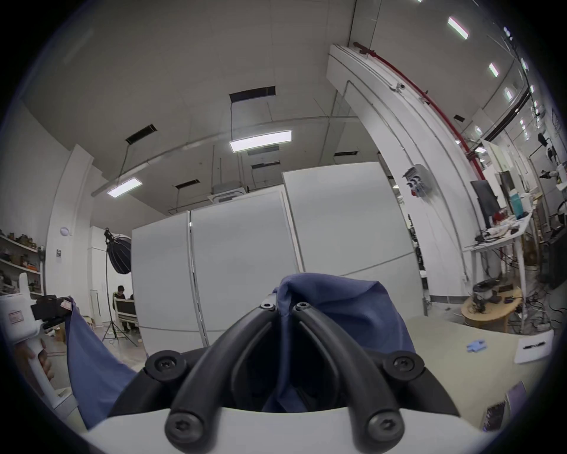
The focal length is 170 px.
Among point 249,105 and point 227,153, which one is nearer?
point 249,105

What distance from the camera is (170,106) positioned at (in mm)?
3003

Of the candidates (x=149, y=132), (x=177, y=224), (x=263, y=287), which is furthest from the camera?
(x=149, y=132)

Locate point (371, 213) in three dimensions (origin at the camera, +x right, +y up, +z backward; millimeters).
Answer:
(863, 133, -1494)

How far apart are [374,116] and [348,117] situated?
5.935 ft

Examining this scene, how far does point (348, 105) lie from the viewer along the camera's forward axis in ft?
11.63

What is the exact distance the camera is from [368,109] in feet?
7.46

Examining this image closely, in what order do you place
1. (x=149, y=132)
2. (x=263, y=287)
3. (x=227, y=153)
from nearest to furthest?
(x=263, y=287)
(x=149, y=132)
(x=227, y=153)

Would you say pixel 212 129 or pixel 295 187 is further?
pixel 212 129

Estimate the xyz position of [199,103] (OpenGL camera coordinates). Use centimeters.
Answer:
(-221.3, 325.1, -327.8)

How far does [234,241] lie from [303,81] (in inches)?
176.87

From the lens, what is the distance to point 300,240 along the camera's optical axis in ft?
4.74

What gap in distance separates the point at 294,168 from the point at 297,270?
22.295 feet

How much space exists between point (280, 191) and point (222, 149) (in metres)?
4.92

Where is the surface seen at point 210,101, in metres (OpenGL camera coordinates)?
(-1.929, 3.299, -3.335)

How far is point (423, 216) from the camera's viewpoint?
1.73 m

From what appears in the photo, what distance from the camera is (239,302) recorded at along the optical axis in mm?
1332

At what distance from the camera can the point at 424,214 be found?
1.71 m

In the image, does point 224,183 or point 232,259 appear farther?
point 224,183

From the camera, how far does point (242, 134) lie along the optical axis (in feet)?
11.95

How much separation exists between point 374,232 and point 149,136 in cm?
609.6

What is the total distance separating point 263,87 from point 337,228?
4.20m

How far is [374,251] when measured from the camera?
1.39 meters
